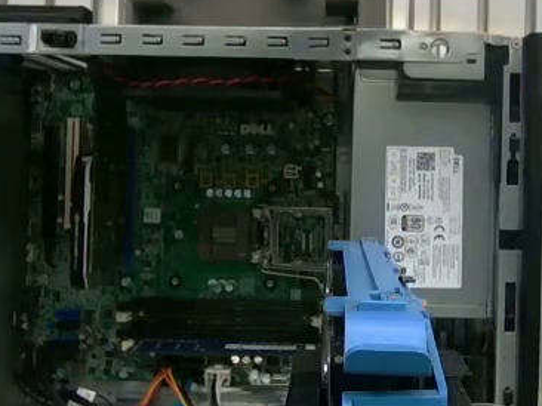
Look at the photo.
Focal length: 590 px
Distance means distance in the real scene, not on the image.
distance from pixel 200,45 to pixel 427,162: 13.7cm
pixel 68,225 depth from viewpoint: 47.2cm
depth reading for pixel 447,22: 46.3cm
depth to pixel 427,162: 31.6cm
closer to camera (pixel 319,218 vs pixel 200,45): pixel 200,45
